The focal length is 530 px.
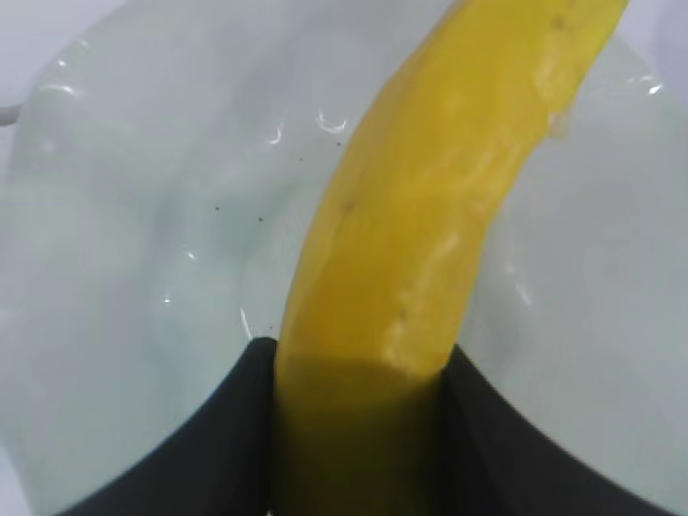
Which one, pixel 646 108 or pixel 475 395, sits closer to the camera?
pixel 475 395

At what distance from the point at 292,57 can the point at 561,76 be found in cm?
11.5

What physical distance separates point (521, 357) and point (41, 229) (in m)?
0.165

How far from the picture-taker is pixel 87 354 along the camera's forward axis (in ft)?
0.525

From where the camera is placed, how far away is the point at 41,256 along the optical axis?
0.510 ft

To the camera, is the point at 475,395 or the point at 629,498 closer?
the point at 629,498

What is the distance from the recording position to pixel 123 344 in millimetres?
171

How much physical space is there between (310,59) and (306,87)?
0.035 ft

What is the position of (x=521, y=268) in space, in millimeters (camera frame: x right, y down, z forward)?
(67, 11, 202)

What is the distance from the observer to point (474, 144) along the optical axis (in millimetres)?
93

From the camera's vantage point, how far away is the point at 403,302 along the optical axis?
0.089m

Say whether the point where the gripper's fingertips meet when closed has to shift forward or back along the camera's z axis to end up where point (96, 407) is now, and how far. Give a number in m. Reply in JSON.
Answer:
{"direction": "forward", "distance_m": 0.035}

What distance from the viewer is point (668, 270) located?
0.212 meters

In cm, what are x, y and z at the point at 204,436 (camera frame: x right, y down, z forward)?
(-2.1, 3.0, 8.0)

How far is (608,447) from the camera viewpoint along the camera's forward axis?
0.195 metres

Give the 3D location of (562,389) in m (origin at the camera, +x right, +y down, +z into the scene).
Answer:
(0.081, 0.056, 0.199)

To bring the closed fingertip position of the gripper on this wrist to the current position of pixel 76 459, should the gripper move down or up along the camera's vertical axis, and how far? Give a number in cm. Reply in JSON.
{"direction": "down", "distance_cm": 4.3}

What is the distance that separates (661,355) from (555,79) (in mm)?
152

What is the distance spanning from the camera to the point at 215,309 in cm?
19.4

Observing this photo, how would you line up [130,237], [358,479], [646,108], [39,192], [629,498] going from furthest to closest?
[646,108], [130,237], [39,192], [358,479], [629,498]

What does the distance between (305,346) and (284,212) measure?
4.60 inches

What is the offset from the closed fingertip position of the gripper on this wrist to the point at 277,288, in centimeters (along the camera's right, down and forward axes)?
(-2.7, -1.3, 7.6)

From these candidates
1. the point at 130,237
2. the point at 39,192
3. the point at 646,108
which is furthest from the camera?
the point at 646,108

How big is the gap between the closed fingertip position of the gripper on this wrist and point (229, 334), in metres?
0.084

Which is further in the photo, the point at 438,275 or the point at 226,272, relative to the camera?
the point at 226,272

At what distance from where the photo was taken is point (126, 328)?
0.175 metres

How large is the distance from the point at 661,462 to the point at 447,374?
147mm
